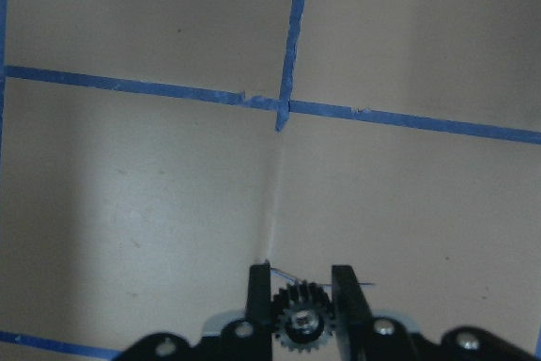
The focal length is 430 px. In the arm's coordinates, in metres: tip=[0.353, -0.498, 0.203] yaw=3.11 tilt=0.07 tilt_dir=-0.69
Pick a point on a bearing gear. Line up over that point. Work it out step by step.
Bearing gear: at (298, 321)
Spot straight below the gripper: (301, 295)
Offset right in the image: about -0.002 m
Offset up in the image: about -0.006 m
Image right, in the arm's axes = (cos(yaw), sin(yaw)) = (cos(3.11), sin(3.11)) = (-1.000, 0.032)
Image up, in the arm's axes = (-sin(yaw), cos(yaw)) = (-0.032, -1.000)
Move = offset right * image right + offset up * image up = -0.002 * (-1.000, 0.032) + (-0.006) * (-0.032, -1.000) = (0.002, 0.006) m
Goal = tip + move = (0.353, -0.498) + (0.002, 0.006) = (0.355, -0.492) m
Length of the move = sqrt(0.002^2 + 0.006^2) = 0.006 m
Lined up before moving (within 0.02 m)? 0.006 < 0.02, so yes
